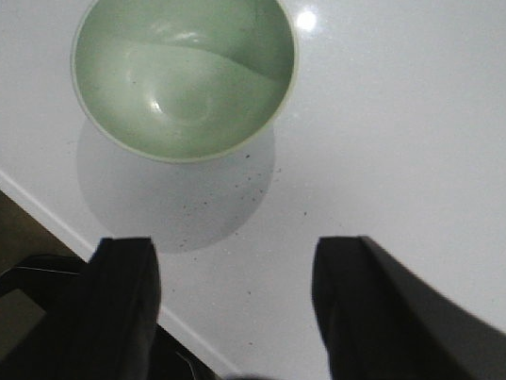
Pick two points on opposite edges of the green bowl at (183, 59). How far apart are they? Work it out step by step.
Actual span: about 13.0 cm
Edges: (72, 59), (294, 59)
Apparent span = 294 - 72 = 222 px
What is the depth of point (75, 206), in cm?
31.9
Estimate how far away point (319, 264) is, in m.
0.106
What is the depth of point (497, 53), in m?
0.343
